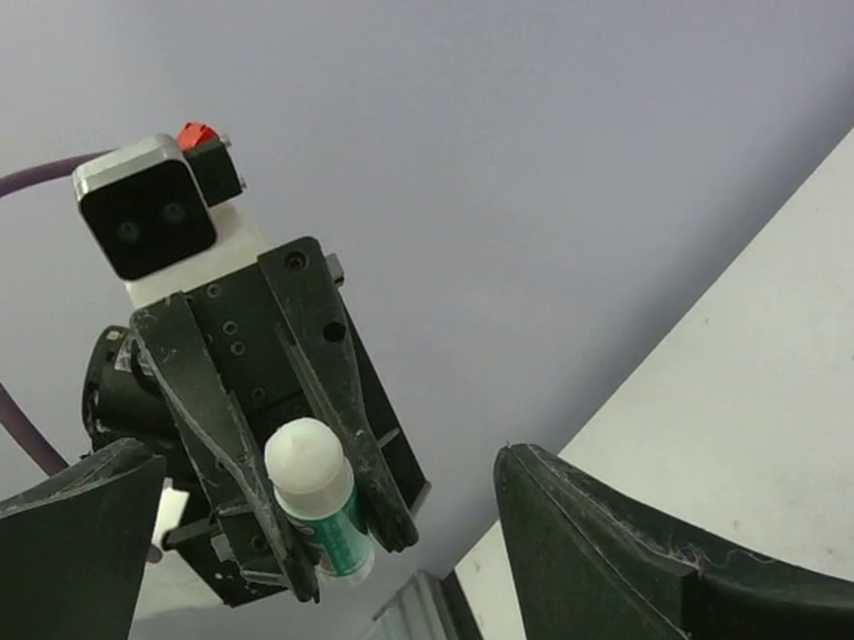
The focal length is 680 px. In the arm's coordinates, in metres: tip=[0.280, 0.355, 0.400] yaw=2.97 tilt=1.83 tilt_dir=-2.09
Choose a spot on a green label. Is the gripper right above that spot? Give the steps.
Green label: pixel (337, 533)
Spot straight below the gripper: (325, 455)
Error right in the image ≈ -0.021 m
Error up in the image ≈ 0.009 m, after correcting for the viewing angle (in raw pixels, the point is below the landing spot)
Image right, in the arm's axes = (cos(yaw), sin(yaw)) = (cos(2.97), sin(2.97)) = (-0.985, 0.171)
Image up, in the arm's axes = (-sin(yaw), cos(yaw)) = (-0.171, -0.985)
Move = error right · image right + error up · image up = -0.021 · (-0.985, 0.171) + 0.009 · (-0.171, -0.985) = (0.019, -0.012) m
Target = tip + move = (0.280, 0.355) + (0.019, -0.012) = (0.299, 0.343) m
Length of the move = √(0.019² + (-0.012)²) = 0.022 m
Lined up (within 0.02 m)? 0.022 ≥ 0.02, so no
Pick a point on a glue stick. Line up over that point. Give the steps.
Glue stick: pixel (309, 471)
Spot straight below the gripper: (325, 455)
Error right in the image ≈ -0.006 m
Error up in the image ≈ 0.000 m
Image right, in the arm's axes = (cos(yaw), sin(yaw)) = (cos(2.97), sin(2.97)) = (-0.985, 0.171)
Image up, in the arm's axes = (-sin(yaw), cos(yaw)) = (-0.171, -0.985)
Move = error right · image right + error up · image up = -0.006 · (-0.985, 0.171) + 0.000 · (-0.171, -0.985) = (0.006, -0.001) m
Target = tip + move = (0.280, 0.355) + (0.006, -0.001) = (0.286, 0.354) m
Length of the move = √(0.006² + (-0.001)²) = 0.006 m
Already lined up (within 0.02 m)? 0.006 < 0.02, so yes
